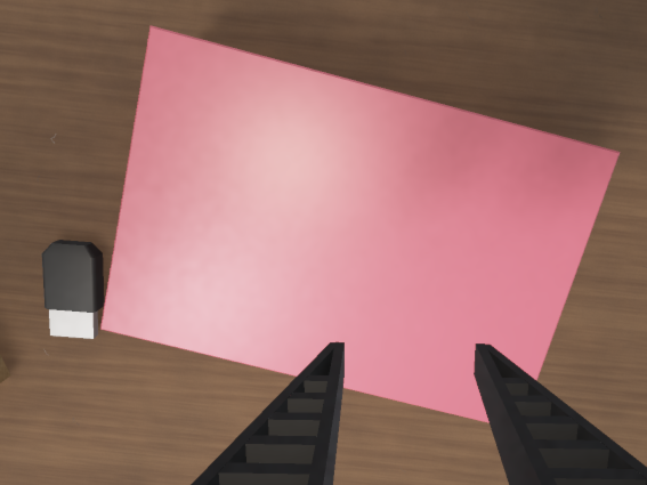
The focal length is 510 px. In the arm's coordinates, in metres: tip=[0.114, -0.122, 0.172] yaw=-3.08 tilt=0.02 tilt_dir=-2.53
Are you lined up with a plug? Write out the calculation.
Plug: pixel (73, 288)
Where the gripper would land: (395, 271)
Error right in the image ≈ -0.171 m
Error up in the image ≈ -0.025 m
Image right, in the arm's axes = (cos(yaw), sin(yaw)) = (cos(-3.08), sin(-3.08)) = (-0.998, -0.062)
Image up, in the arm's axes = (-sin(yaw), cos(yaw)) = (0.062, -0.998)
Move = error right · image right + error up · image up = -0.171 · (-0.998, -0.062) + (-0.025) · (0.062, -0.998) = (0.169, 0.036) m
Target = tip + move = (0.114, -0.122) + (0.169, 0.036) = (0.283, -0.086) m
Length of the move = √(0.169² + 0.036²) = 0.173 m
Lined up (within 0.02 m)? 0.173 ≥ 0.02, so no
